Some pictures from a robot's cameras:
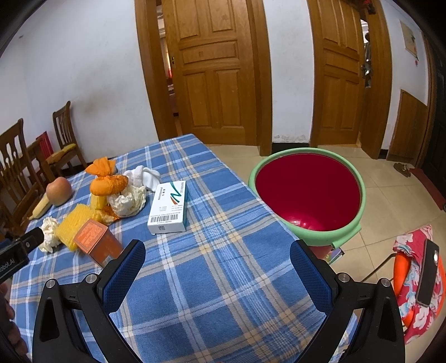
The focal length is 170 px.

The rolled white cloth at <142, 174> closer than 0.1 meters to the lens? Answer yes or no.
No.
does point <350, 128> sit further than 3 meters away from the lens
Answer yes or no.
No.
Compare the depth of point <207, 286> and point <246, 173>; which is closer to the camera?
Point <207, 286>.
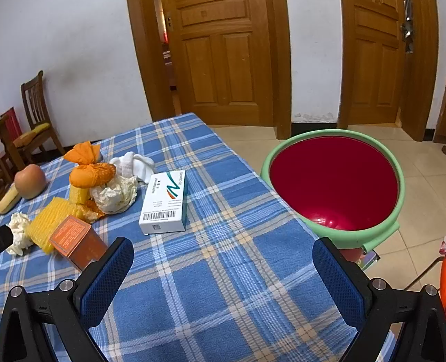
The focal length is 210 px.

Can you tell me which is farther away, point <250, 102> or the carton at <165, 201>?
Point <250, 102>.
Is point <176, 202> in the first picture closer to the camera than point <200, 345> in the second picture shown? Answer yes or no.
No.
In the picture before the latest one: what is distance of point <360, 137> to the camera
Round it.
~1.47 meters.
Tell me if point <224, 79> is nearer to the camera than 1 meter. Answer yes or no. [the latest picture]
No.
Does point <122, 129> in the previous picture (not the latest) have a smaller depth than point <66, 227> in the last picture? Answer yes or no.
No.
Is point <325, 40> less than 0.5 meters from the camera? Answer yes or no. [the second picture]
No.
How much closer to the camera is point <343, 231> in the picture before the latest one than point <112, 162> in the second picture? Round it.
0.05 meters.
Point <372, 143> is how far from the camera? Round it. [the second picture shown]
~0.32 meters.
